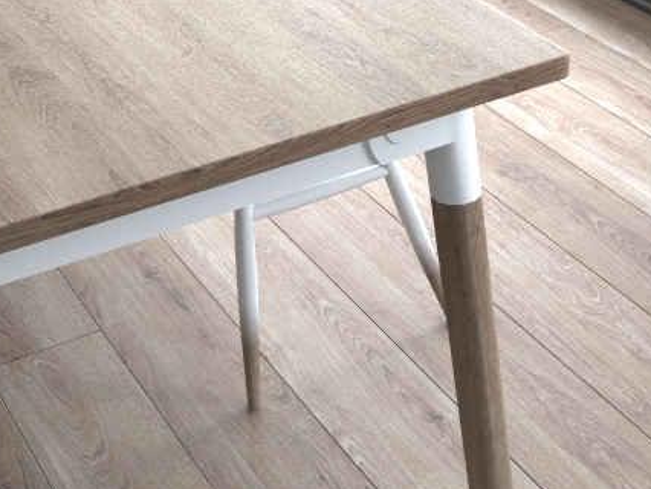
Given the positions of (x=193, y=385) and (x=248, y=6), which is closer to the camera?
(x=248, y=6)

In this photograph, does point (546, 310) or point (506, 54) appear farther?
point (546, 310)

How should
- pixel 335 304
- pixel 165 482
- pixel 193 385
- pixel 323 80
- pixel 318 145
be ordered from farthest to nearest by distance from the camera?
pixel 335 304, pixel 193 385, pixel 165 482, pixel 323 80, pixel 318 145

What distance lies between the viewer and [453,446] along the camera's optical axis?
6.60 ft

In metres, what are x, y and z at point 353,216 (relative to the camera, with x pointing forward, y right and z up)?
(2.59, 0.05, 0.05)

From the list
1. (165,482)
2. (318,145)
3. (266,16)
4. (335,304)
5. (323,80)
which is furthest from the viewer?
(335,304)

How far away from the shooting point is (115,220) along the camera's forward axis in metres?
1.31

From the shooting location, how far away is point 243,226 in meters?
1.99

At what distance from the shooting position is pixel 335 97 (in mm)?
1345

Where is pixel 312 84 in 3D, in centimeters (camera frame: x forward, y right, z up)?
(137, -1, 16)

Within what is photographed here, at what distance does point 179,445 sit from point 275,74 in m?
0.84

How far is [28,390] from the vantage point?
2.20 meters

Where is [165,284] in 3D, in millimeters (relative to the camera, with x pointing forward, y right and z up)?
(2433, -285, -73)

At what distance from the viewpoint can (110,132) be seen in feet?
4.30

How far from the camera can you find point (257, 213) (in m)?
2.00

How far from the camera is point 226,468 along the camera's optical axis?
201cm

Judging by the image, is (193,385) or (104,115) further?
(193,385)

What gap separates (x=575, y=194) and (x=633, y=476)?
0.80 m

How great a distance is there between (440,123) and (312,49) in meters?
0.16

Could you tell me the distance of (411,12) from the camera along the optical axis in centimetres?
151

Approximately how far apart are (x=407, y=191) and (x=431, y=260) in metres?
0.14

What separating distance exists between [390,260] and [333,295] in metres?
0.15

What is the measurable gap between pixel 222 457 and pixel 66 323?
472mm
